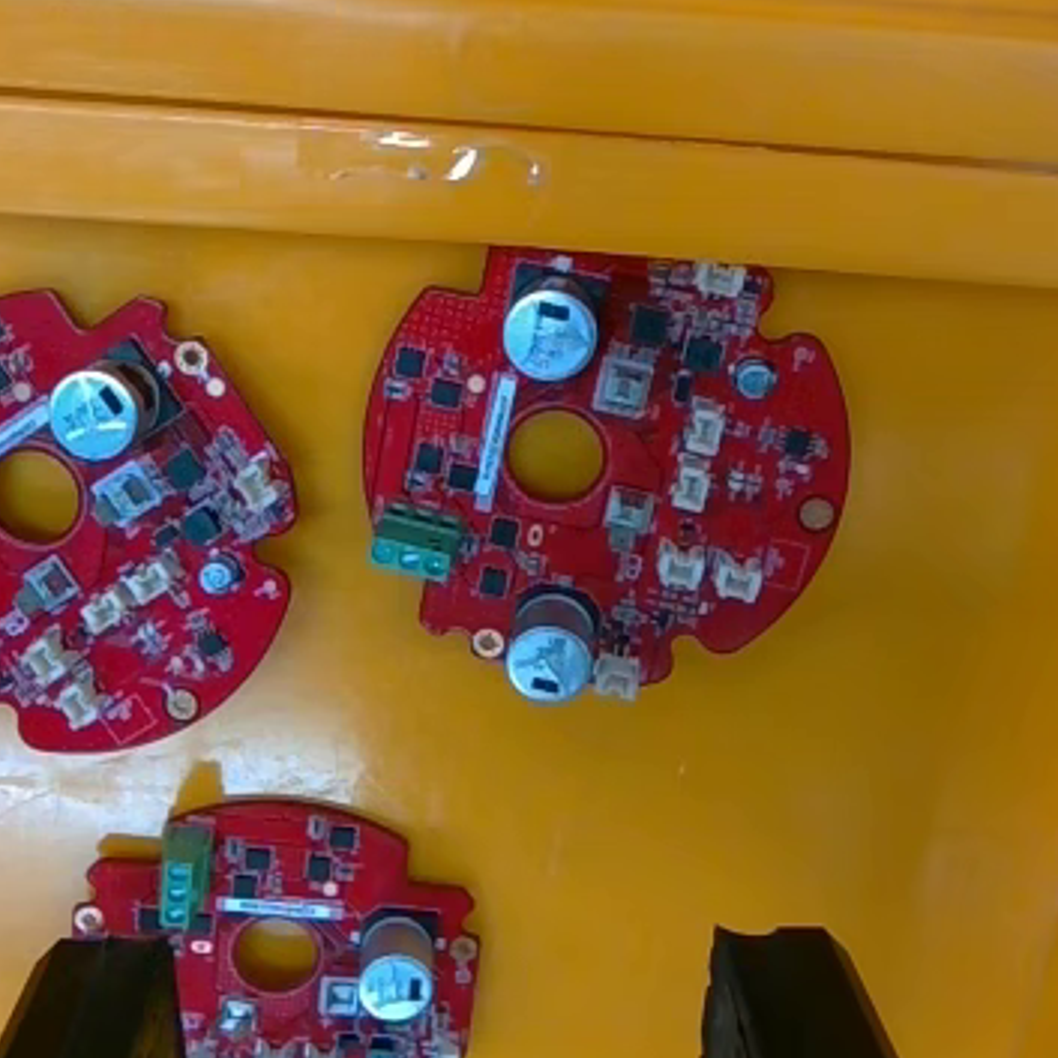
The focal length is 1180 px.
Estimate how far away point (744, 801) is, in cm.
26.0
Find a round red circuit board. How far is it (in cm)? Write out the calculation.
Pixel: (720, 475)
Edge pixels: (363, 455), (844, 495)
Apparent size = sqrt((844 - 363)**2 + (495 - 455)**2) = 483 px
True size ~ 9.1 cm
Depth = focal length * true size / apparent size = 1180 * 9.1 / 483 = 22.2 cm
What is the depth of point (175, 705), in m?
0.234
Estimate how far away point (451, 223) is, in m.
0.152
